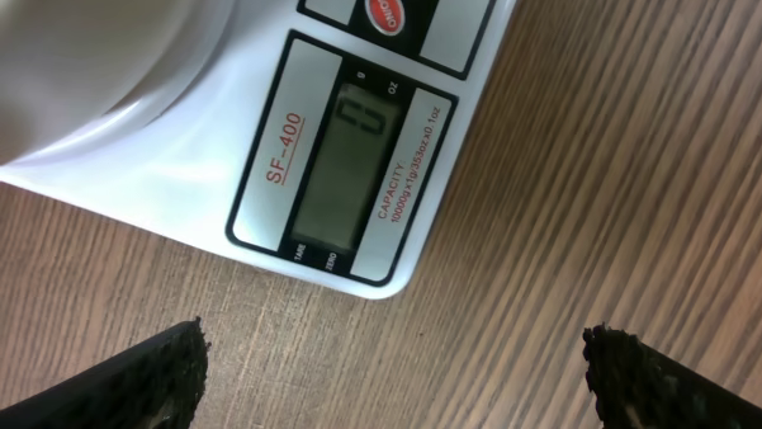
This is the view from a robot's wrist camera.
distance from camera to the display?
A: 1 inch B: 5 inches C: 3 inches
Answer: B
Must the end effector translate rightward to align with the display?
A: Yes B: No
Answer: B
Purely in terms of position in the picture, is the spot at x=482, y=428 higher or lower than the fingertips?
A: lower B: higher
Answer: A
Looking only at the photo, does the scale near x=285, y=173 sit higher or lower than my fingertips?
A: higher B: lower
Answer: A
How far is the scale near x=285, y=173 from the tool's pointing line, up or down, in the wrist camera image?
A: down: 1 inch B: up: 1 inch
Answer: B
